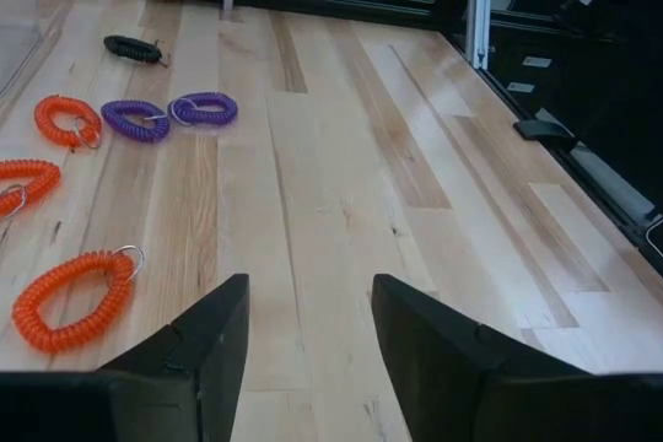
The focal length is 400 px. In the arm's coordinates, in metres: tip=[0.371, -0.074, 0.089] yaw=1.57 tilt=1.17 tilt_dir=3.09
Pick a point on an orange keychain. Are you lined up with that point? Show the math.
Orange keychain: pixel (49, 339)
Where the gripper would land if lowered straight down: (276, 433)
Offset right in the image ≈ -0.109 m
Offset up in the image ≈ 0.032 m
Image right, in the arm's axes = (cos(yaw), sin(yaw)) = (cos(1.57), sin(1.57)) = (0.001, 1.000)
Image up, in the arm's axes = (-sin(yaw), cos(yaw)) = (-1.000, 0.001)
Move = offset right × image right + offset up × image up = -0.109 × (0.001, 1.000) + 0.032 × (-1.000, 0.001) = (-0.032, -0.109) m
New position = tip + move = (0.371, -0.074) + (-0.032, -0.109) = (0.339, -0.183) m
Distance to move = √((-0.032)² + (-0.109)²) = 0.114 m
Lined up (within 0.02 m)? 0.114 ≥ 0.02, so no
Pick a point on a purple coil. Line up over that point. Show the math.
Purple coil: pixel (116, 109)
Where the gripper would land if lowered straight down: (276, 433)
Offset right in the image ≈ -0.133 m
Offset up in the image ≈ 0.229 m
Image right, in the arm's axes = (cos(yaw), sin(yaw)) = (cos(1.57), sin(1.57)) = (0.001, 1.000)
Image up, in the arm's axes = (-sin(yaw), cos(yaw)) = (-1.000, 0.001)
Move = offset right × image right + offset up × image up = -0.133 × (0.001, 1.000) + 0.229 × (-1.000, 0.001) = (-0.229, -0.133) m
New position = tip + move = (0.371, -0.074) + (-0.229, -0.133) = (0.142, -0.207) m
Distance to move = √((-0.229)² + (-0.133)²) = 0.265 m
Lined up to begin with (within 0.02 m)? 0.265 ≥ 0.02, so no
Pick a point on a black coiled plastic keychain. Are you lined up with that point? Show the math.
Black coiled plastic keychain: pixel (123, 47)
Where the gripper would land if lowered straight down: (276, 433)
Offset right in the image ≈ -0.156 m
Offset up in the image ≈ 0.338 m
Image right, in the arm's axes = (cos(yaw), sin(yaw)) = (cos(1.57), sin(1.57)) = (0.001, 1.000)
Image up, in the arm's axes = (-sin(yaw), cos(yaw)) = (-1.000, 0.001)
Move = offset right × image right + offset up × image up = -0.156 × (0.001, 1.000) + 0.338 × (-1.000, 0.001) = (-0.338, -0.156) m
New position = tip + move = (0.371, -0.074) + (-0.338, -0.156) = (0.033, -0.230) m
Distance to move = √((-0.338)² + (-0.156)²) = 0.372 m
Lined up (within 0.02 m)? 0.372 ≥ 0.02, so no
